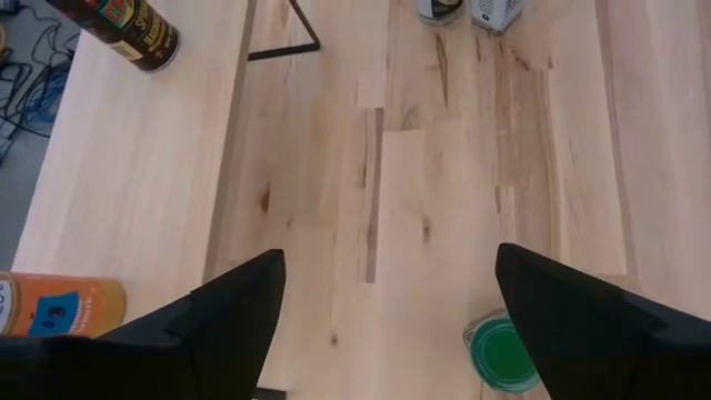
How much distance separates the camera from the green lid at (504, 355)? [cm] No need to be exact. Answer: 22
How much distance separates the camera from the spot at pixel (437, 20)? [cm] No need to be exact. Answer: 42
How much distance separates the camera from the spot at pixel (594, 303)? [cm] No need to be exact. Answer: 7
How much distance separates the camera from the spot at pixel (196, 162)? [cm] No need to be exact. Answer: 28
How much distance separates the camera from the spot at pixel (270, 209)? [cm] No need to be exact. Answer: 42
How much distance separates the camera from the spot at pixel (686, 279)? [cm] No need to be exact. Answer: 29
